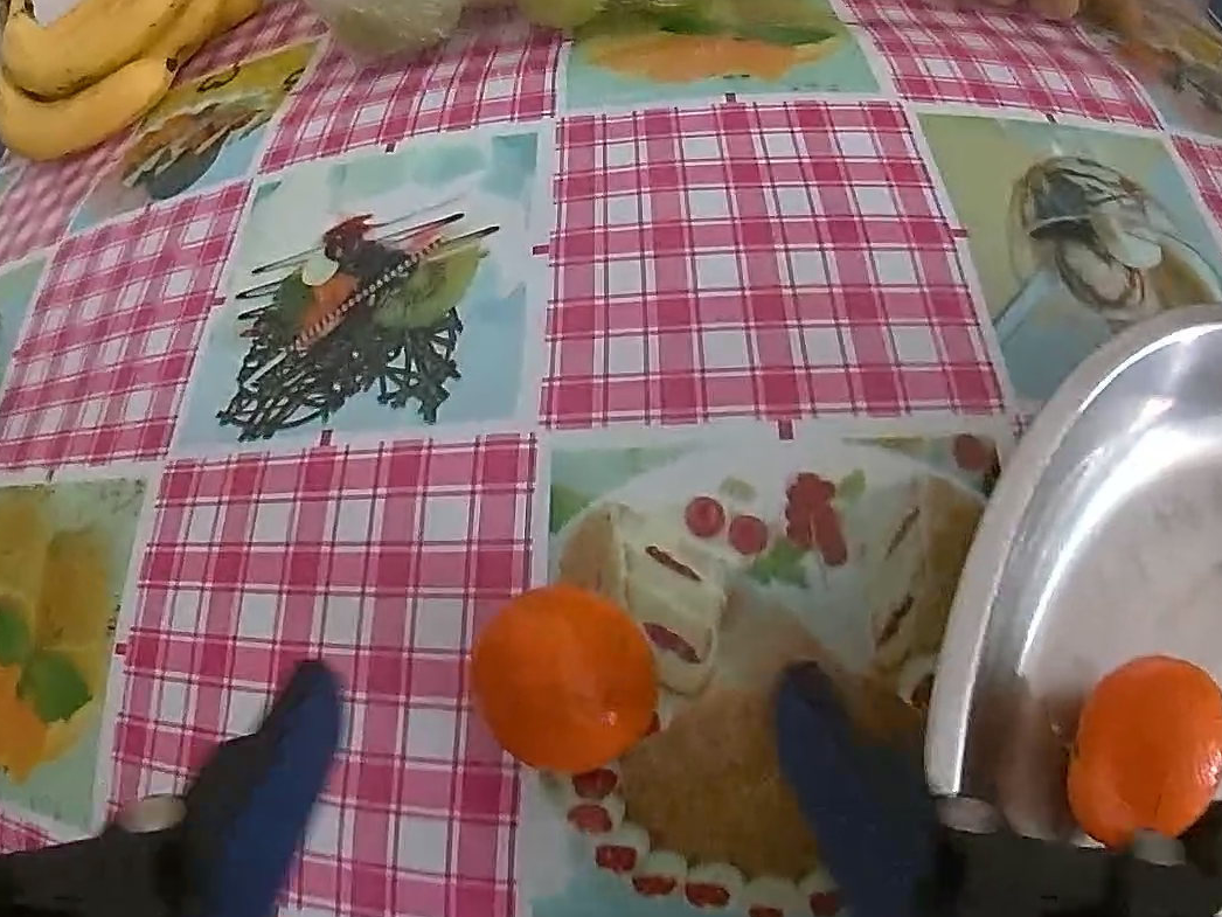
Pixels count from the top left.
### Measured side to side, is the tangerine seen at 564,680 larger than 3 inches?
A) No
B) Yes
A)

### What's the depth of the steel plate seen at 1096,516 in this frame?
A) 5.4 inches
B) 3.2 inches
A)

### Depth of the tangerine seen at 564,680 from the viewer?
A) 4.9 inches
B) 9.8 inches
A)

